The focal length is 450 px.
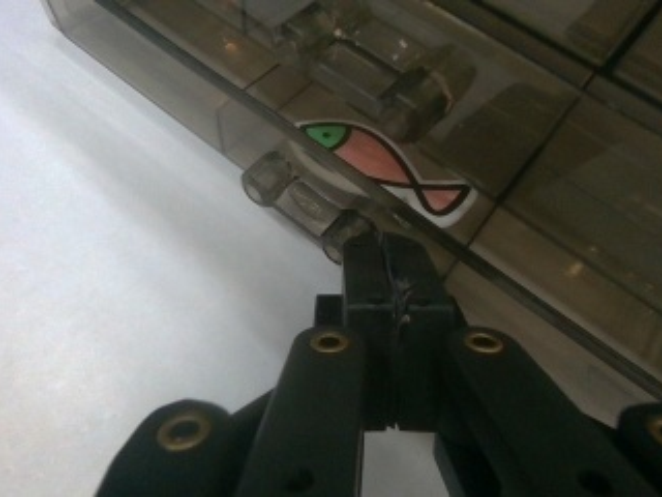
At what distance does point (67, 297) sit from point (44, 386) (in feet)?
0.070

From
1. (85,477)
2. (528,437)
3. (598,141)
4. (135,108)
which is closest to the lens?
(528,437)

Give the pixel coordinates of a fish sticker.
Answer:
(383, 172)

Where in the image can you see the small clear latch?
(305, 195)

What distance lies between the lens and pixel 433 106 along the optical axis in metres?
0.083

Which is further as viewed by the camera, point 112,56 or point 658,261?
point 112,56

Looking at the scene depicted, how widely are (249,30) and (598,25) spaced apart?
7.6cm

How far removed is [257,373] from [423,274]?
49 mm

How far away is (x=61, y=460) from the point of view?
95 mm

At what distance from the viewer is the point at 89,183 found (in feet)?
0.414

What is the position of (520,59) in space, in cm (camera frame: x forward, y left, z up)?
(7.0, -3.0, 3.0)

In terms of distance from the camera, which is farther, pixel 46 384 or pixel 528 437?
pixel 46 384

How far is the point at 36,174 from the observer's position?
12.6 centimetres

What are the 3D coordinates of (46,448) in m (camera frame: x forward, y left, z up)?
(0.096, 0.061, -0.043)

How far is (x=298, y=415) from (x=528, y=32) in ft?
0.208

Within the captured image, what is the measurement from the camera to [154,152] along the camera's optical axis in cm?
13.3

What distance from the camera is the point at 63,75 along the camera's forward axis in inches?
5.63

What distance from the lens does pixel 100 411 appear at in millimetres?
100

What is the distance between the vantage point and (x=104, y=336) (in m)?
0.108
